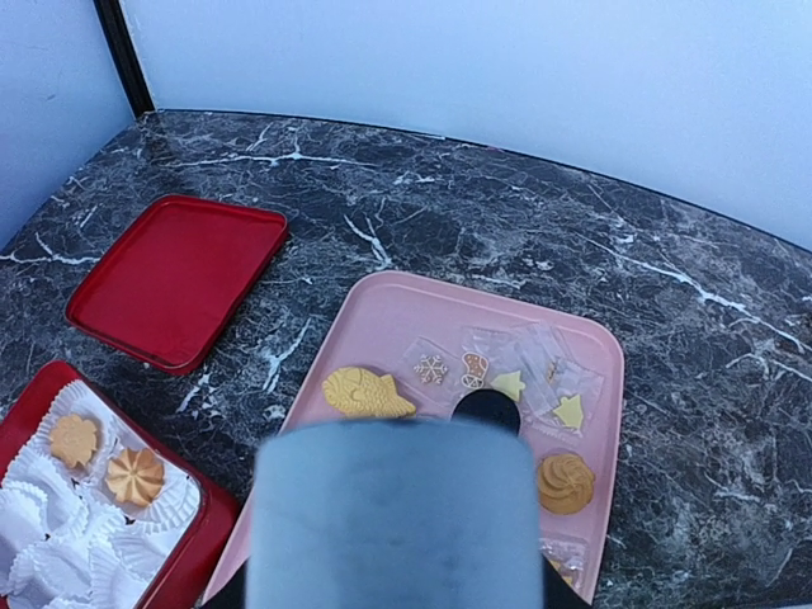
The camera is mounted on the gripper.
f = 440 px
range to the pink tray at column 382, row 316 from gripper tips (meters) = 0.249
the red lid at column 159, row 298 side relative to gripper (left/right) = left
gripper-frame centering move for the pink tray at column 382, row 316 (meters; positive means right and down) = [-0.010, 0.066]
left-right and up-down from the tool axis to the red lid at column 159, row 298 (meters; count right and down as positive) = [-0.215, 0.061]
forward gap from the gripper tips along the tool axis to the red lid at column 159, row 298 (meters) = 0.261
